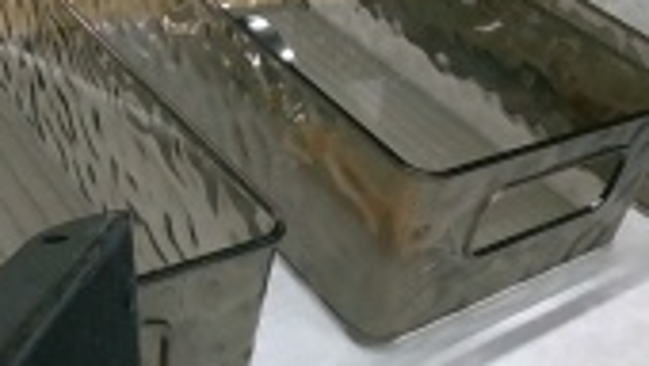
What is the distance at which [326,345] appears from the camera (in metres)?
0.288

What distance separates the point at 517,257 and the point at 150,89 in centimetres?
15.0

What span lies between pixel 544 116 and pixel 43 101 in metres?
0.222

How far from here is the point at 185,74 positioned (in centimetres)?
34.7

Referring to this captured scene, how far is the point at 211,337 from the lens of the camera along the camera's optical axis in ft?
0.716

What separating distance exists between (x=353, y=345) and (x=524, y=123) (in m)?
0.163

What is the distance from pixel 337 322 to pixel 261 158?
6.8 cm

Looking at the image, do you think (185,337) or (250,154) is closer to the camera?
(185,337)

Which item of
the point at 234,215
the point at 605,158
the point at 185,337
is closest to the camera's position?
the point at 185,337

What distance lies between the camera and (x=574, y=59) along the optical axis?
36.7 cm

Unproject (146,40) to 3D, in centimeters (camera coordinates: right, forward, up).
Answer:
(-7.7, 36.8, 6.2)

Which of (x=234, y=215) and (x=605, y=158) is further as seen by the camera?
(x=605, y=158)

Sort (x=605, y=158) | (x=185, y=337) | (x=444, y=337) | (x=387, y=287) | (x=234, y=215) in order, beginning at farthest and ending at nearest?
(x=605, y=158)
(x=444, y=337)
(x=387, y=287)
(x=234, y=215)
(x=185, y=337)

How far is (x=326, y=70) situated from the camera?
45.1cm

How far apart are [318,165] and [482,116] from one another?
16.3 centimetres

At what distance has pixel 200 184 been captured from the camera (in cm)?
24.6

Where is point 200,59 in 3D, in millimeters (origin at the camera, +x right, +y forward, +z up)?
(-49, 334, 49)

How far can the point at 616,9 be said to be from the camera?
55.4 centimetres

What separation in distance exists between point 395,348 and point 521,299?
0.064m

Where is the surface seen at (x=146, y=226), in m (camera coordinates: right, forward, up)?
(-0.060, 0.283, -0.015)

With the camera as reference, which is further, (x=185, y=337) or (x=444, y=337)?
(x=444, y=337)

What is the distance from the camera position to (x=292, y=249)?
30.9cm

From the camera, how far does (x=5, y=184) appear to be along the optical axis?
12.70 inches
